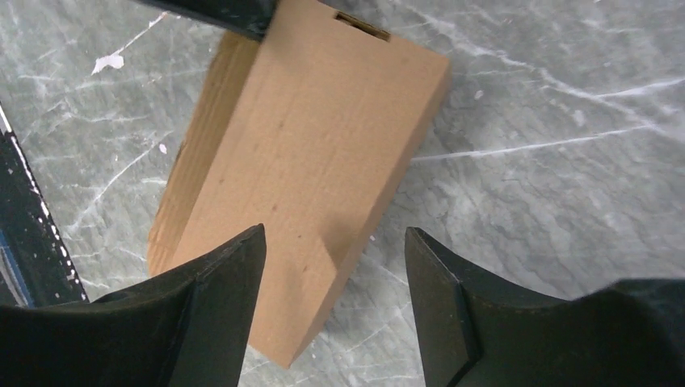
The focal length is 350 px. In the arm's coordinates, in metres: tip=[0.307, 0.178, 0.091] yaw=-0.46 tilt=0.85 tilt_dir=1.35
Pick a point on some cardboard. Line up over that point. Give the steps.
Cardboard: pixel (310, 124)
Spot straight below the gripper: (351, 226)
Error right in the picture ≈ -0.021 m
Error up in the picture ≈ 0.051 m
Picture right, in the arm's axes = (cos(yaw), sin(yaw)) = (cos(-0.46), sin(-0.46)) = (0.896, -0.444)
Picture up, in the arm's axes = (-sin(yaw), cos(yaw)) = (0.444, 0.896)
Move = error right × picture right + error up × picture up = -0.021 × (0.896, -0.444) + 0.051 × (0.444, 0.896) = (0.004, 0.055) m
Goal = tip + move = (0.307, 0.178) + (0.004, 0.055) = (0.311, 0.233) m
Length of the move = √(0.004² + 0.055²) = 0.055 m
Already lined up (within 0.02 m)? 0.055 ≥ 0.02, so no
